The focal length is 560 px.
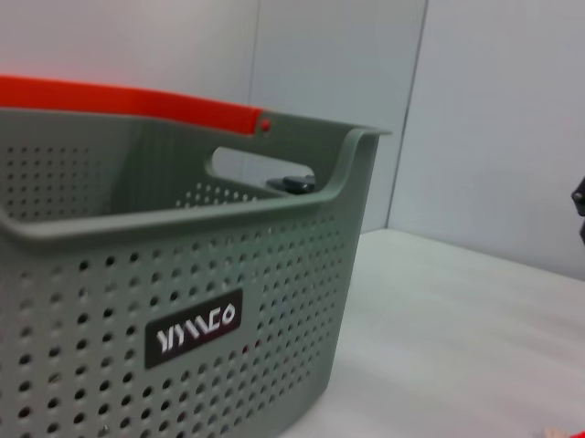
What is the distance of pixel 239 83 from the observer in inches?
23.63

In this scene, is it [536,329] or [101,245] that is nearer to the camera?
[101,245]

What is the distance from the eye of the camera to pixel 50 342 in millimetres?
194

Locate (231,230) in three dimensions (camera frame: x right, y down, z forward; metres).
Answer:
(-0.025, 0.003, 0.249)

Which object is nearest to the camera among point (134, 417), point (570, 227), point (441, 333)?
point (134, 417)

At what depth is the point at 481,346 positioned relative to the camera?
530 mm

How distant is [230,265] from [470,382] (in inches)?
11.26

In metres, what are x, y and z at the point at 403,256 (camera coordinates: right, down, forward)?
(0.166, 0.049, 0.793)

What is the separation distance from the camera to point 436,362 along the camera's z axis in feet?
1.583

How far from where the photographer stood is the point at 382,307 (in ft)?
1.934

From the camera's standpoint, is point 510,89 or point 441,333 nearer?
point 441,333

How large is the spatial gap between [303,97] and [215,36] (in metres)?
0.162

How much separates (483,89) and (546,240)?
24.2 cm

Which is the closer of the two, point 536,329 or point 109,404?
point 109,404

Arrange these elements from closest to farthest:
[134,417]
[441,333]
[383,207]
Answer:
[134,417] → [441,333] → [383,207]

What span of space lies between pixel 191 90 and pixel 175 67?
0.096ft

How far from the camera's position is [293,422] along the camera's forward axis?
14.40 inches

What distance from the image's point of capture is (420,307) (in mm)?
607

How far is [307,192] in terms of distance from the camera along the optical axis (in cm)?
54.7

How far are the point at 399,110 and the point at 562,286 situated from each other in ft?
1.146

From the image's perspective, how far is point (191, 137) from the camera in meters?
0.486

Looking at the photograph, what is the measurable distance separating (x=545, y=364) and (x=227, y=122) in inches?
14.07

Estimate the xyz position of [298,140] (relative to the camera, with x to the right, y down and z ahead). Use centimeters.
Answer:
(0.9, -6.3, 42.2)
